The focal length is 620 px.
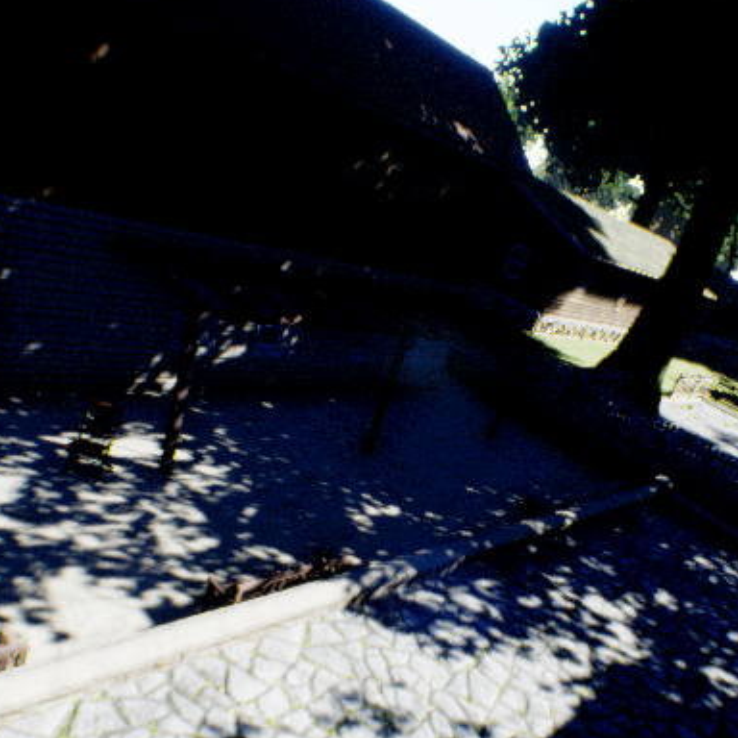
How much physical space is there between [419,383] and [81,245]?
10.5 m

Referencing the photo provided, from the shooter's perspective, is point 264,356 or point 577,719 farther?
point 264,356

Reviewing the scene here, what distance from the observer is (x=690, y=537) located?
12.8m

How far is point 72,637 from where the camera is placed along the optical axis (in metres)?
7.22

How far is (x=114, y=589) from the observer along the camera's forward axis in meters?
8.12

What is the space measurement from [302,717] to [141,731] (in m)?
1.46

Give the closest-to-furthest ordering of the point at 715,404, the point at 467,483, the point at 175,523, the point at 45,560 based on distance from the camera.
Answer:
the point at 45,560
the point at 175,523
the point at 467,483
the point at 715,404

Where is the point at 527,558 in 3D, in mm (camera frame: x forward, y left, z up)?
(9872, -2706, -3236)

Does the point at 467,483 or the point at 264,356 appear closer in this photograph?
the point at 467,483

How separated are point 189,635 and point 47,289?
26.6 feet

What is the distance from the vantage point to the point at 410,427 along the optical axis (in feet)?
54.5

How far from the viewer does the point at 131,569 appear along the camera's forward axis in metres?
8.55

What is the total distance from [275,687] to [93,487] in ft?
18.0

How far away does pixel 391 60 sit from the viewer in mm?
15561

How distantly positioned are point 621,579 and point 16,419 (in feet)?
36.0

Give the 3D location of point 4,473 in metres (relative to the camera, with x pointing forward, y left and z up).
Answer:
(9.84, 5.46, -1.68)

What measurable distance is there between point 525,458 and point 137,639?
1319 centimetres

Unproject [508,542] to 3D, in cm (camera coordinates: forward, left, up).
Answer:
(966, -231, -289)

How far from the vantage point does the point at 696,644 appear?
8.81m

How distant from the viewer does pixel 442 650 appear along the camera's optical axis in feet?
23.5

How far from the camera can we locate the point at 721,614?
9949 millimetres

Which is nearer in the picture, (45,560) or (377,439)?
(45,560)

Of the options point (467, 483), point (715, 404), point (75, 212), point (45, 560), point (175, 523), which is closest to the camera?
point (45, 560)
